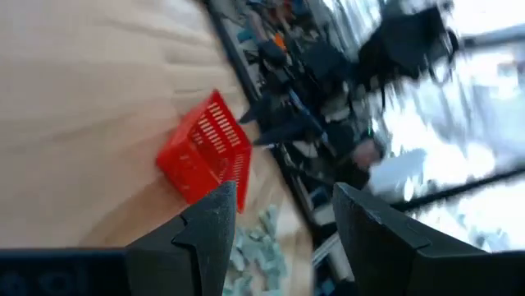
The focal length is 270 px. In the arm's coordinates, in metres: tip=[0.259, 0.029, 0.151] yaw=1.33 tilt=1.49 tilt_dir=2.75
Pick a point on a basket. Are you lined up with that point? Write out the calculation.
Basket: pixel (186, 159)
Going straight down, the gripper lands: below the picture
Offset right in the picture ≈ 0.021 m
Offset up in the picture ≈ 0.147 m
Picture right, in the arm's axes = (cos(yaw), sin(yaw)) = (cos(1.33), sin(1.33)) = (0.238, 0.971)
Picture up, in the arm's axes = (-sin(yaw), cos(yaw)) = (-0.971, 0.238)
Move = offset right × picture right + offset up × picture up = 0.021 × (0.238, 0.971) + 0.147 × (-0.971, 0.238) = (-0.138, 0.055) m
New position = tip + move = (0.259, 0.029) + (-0.138, 0.055) = (0.121, 0.084) m
Distance to move = √((-0.138)² + 0.055²) = 0.149 m
Lined up (within 0.02 m)? 0.149 ≥ 0.02, so no
